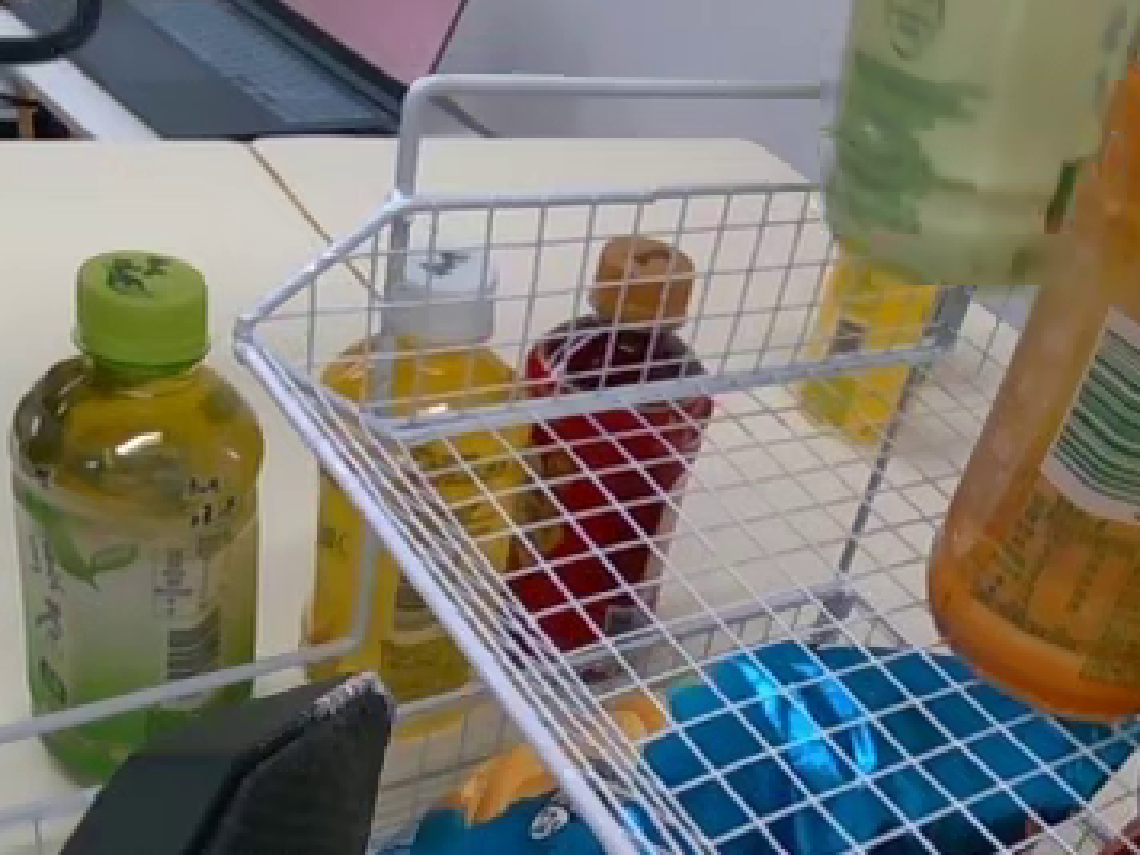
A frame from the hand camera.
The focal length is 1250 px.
width of the green-capped bottle @ (136, 446): 5.8 centimetres.
depth at the blue snack bag: 30.7 centimetres.
the green-capped bottle @ (136, 446) size along longest axis: 11.0 centimetres.
